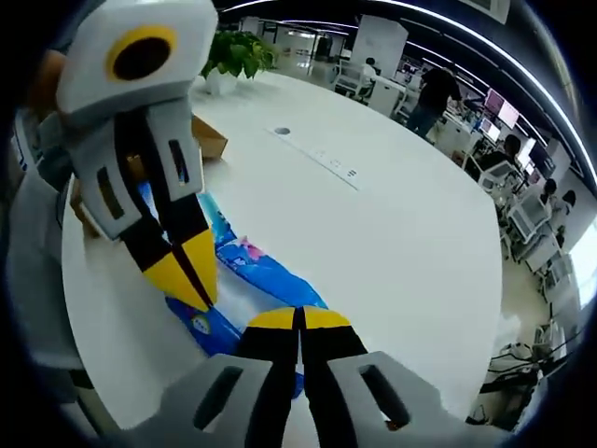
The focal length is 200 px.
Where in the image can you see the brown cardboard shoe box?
[207, 138]

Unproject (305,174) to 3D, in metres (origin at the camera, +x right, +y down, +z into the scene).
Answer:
(0.012, -0.088, 0.365)

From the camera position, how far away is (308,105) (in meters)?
0.640

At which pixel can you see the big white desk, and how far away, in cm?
[392,243], 29.4 cm

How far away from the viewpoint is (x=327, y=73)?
3.944 meters

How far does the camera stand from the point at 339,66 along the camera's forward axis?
2511 mm

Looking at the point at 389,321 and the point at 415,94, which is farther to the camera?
the point at 415,94

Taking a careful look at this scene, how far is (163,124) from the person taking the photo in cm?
7.9

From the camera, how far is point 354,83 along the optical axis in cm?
250.7

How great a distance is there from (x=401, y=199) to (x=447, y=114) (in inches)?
108.96

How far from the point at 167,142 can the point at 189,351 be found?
0.204 metres

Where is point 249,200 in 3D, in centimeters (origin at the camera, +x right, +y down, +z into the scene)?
(-7.8, -3.2, 30.2)

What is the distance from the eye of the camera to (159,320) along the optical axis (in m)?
0.165

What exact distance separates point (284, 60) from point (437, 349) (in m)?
6.382

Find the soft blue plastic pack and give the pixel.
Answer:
[244,280]

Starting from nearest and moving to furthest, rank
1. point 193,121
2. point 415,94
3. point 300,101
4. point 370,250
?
point 370,250 < point 193,121 < point 300,101 < point 415,94

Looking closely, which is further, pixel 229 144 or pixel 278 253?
pixel 229 144

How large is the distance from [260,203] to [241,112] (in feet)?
1.295

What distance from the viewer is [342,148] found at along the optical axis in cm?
45.6

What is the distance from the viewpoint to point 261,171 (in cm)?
35.1
